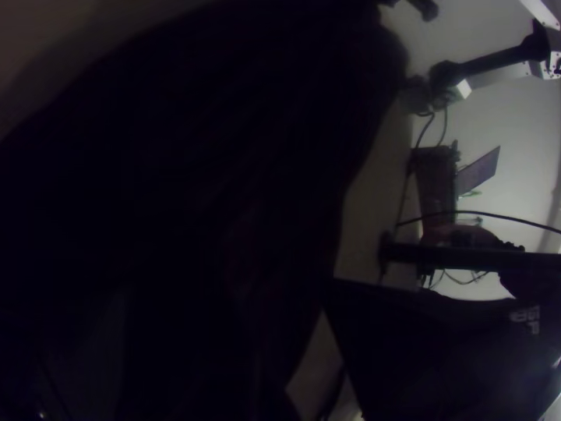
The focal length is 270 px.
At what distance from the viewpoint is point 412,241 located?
53.3 centimetres

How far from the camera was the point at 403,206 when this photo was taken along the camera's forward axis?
1.507 feet

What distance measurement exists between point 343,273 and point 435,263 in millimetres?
149

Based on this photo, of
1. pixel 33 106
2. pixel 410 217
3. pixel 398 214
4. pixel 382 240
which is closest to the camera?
pixel 33 106

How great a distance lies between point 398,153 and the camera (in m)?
0.435

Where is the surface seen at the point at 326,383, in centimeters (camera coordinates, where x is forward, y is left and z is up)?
(27.3, -6.3, -20.5)

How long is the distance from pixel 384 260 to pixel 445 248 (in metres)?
0.093

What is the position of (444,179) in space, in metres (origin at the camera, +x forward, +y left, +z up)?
(0.883, -0.630, 0.117)

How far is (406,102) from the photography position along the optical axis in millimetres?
481

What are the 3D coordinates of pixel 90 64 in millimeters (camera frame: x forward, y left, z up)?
(90, 87, 72)

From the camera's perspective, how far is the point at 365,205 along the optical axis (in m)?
0.316

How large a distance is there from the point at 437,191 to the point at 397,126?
0.601 meters

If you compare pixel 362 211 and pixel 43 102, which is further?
pixel 362 211

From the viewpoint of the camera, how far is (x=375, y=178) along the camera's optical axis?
1.124 ft

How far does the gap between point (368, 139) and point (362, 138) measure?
0.044ft

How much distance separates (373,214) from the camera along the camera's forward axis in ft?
1.101

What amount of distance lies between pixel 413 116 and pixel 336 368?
56.4cm

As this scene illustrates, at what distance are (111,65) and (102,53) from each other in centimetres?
1.6

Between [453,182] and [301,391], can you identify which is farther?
[453,182]

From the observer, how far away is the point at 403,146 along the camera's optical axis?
472mm

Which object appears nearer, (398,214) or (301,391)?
(301,391)

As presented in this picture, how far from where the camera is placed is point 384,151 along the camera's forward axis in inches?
14.68

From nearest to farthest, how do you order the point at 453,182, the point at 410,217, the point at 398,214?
the point at 398,214, the point at 410,217, the point at 453,182
